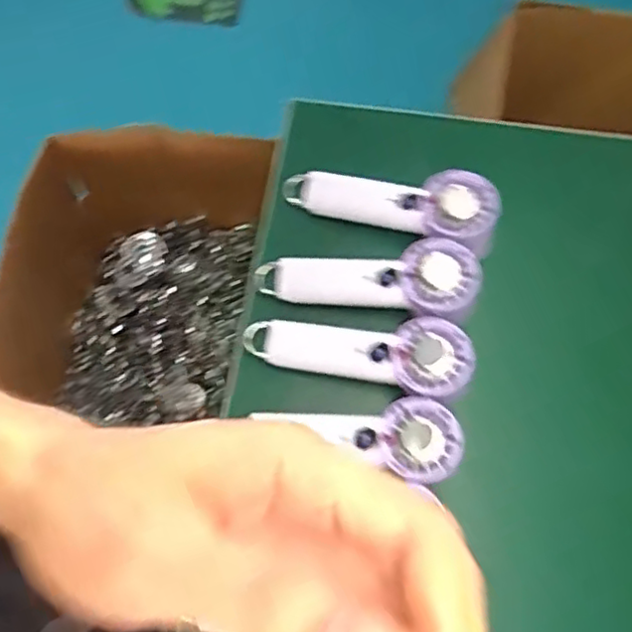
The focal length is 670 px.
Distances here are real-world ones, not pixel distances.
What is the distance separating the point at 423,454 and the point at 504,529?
0.374m

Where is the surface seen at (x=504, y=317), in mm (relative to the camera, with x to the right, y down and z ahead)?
(229, 2, 816)

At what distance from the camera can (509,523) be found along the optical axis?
833 millimetres

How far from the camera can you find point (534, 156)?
702 mm

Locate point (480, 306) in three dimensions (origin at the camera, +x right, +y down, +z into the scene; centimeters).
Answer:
(20.0, -1.1, 81.4)

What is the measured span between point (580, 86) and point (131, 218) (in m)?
0.889

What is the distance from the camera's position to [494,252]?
77.5cm

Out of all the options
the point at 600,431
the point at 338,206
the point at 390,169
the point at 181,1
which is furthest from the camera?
the point at 181,1

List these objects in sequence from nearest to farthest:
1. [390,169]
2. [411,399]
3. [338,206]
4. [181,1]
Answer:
[411,399]
[338,206]
[390,169]
[181,1]

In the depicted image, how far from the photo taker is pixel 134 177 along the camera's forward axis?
1.201 m

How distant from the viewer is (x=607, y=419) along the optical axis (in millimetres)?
812

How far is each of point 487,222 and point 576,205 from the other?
185 millimetres

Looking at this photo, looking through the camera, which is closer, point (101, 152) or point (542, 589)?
point (542, 589)

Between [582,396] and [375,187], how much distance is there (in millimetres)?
396

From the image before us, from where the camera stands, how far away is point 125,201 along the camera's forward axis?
1260 mm

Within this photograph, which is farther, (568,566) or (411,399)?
(568,566)

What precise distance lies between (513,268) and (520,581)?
0.379 m

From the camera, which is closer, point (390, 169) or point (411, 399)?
point (411, 399)

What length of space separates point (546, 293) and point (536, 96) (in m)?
0.642

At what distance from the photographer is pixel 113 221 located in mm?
1309

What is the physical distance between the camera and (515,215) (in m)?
0.747

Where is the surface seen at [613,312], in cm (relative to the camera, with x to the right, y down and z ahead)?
(34.5, -0.4, 77.6)

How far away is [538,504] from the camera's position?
829 millimetres
